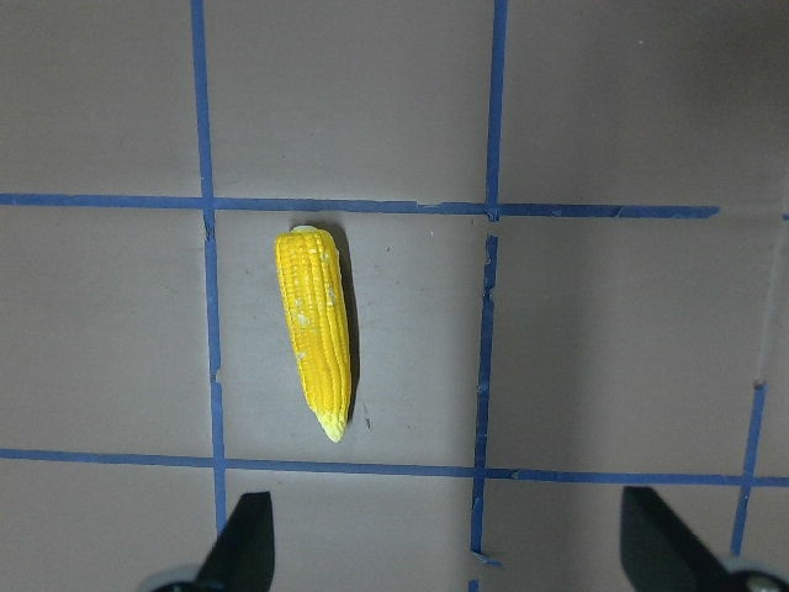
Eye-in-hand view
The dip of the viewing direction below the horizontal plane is 78°.
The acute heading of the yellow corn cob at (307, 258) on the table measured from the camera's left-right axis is 83°.
